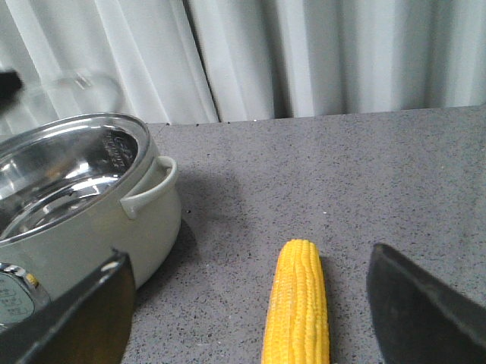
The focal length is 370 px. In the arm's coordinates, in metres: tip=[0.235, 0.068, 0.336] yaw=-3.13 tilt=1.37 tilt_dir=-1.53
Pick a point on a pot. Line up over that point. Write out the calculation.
Pot: pixel (84, 205)
Going straight down, the gripper lands: below the image
Offset right in the image ≈ -0.154 m
Offset up in the image ≈ 0.180 m
Image right, in the arm's axes = (cos(yaw), sin(yaw)) = (cos(-3.13), sin(-3.13)) = (-1.000, -0.012)
Image up, in the arm's axes = (-sin(yaw), cos(yaw)) = (0.012, -1.000)
Move = offset right × image right + offset up × image up = -0.154 × (-1.000, -0.012) + 0.180 × (0.012, -1.000) = (0.156, -0.178) m
Target = tip + move = (0.235, 0.068) + (0.156, -0.178) = (0.391, -0.110) m
Distance to move = √(0.156² + (-0.178)²) = 0.237 m
Already lined up (within 0.02 m)? 0.237 ≥ 0.02, so no
